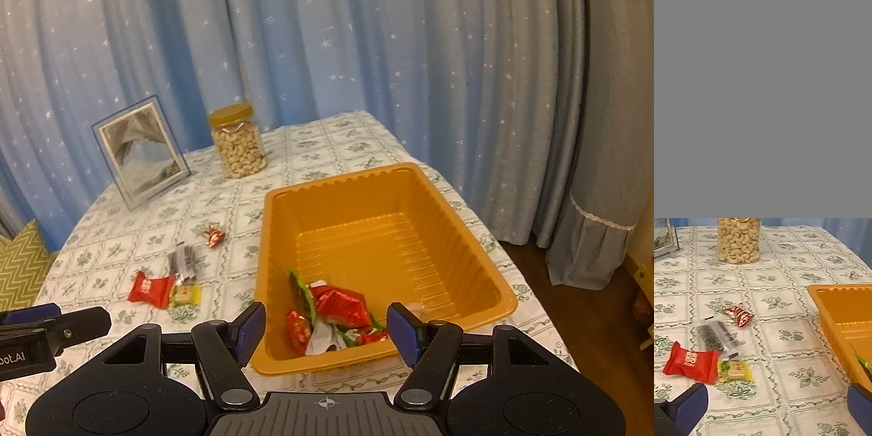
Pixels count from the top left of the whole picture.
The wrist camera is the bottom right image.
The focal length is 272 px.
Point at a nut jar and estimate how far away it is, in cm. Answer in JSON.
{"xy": [739, 230], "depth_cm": 55.3}
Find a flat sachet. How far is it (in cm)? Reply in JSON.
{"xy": [716, 337], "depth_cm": 37.2}
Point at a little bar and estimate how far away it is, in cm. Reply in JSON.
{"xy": [736, 370], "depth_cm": 33.8}
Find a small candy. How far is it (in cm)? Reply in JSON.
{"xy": [741, 315], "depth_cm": 43.1}
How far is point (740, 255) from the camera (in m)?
0.586
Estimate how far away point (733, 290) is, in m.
0.502
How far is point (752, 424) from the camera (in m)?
0.293
